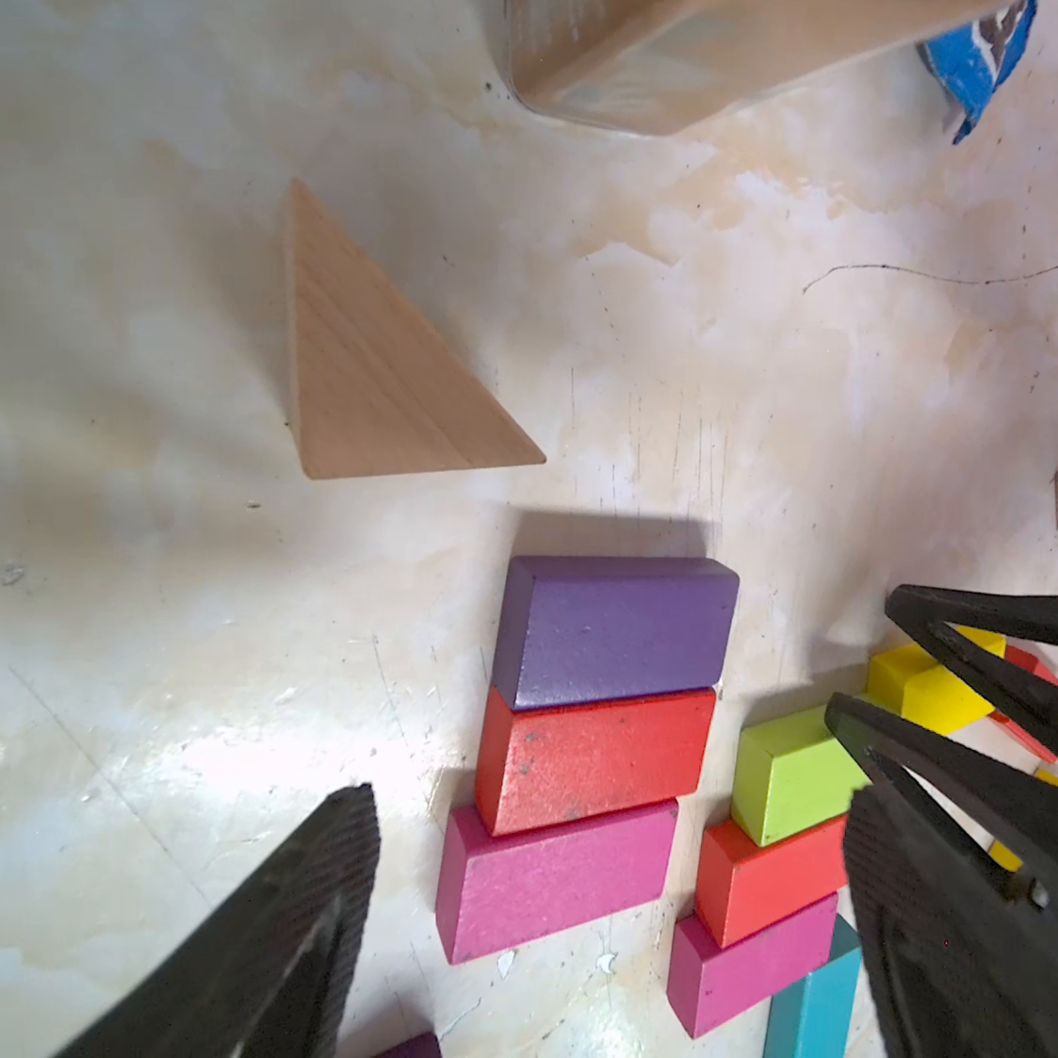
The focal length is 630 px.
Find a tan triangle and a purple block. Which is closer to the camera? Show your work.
Tan triangle: at (392, 408), depth ~ 10.1 cm
Purple block: at (611, 627), depth ~ 15.0 cm
Compare the depths: 10.1 < 15.0
Closer: tan triangle
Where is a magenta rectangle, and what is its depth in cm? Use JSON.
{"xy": [536, 883], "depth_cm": 15.5}
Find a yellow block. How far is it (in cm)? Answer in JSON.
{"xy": [913, 687], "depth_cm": 22.4}
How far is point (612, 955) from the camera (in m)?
0.19
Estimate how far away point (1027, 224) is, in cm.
22.2
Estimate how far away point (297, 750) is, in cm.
13.4
